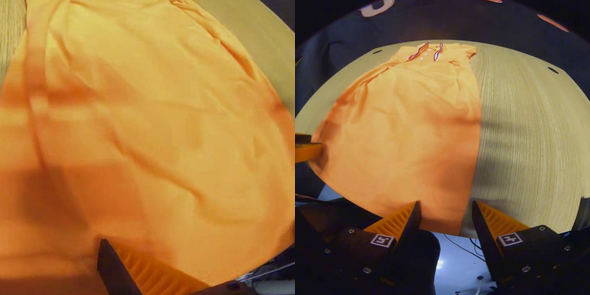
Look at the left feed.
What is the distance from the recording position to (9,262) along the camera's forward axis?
0.12 m

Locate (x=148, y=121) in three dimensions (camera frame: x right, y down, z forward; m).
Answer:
(0.001, -0.023, 0.195)

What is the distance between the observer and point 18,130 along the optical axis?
15.1cm

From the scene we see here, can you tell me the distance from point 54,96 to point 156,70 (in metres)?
0.10

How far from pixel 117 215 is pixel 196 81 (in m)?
0.16

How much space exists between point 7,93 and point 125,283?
0.17 m

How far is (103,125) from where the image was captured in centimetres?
17.5

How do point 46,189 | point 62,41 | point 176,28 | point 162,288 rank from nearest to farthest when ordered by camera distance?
1. point 162,288
2. point 46,189
3. point 62,41
4. point 176,28

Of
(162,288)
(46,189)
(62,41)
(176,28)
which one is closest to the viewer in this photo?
(162,288)

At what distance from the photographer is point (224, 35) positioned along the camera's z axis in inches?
12.70

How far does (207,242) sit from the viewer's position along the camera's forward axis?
175 millimetres

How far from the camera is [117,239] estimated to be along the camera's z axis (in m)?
0.15

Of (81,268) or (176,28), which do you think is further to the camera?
(176,28)

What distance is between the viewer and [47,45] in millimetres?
190

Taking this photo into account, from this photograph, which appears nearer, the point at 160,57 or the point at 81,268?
the point at 81,268

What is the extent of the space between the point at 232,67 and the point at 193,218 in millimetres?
198

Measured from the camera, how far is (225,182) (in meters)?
0.20

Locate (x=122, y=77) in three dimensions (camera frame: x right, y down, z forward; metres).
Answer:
(-0.018, -0.067, 0.203)

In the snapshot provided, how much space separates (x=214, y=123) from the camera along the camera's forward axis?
0.722ft

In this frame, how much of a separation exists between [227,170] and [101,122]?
0.387 feet

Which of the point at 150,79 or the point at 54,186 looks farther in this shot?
the point at 150,79

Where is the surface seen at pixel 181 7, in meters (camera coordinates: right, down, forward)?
(0.080, -0.233, 0.326)

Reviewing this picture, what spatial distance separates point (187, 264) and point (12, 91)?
19.7cm
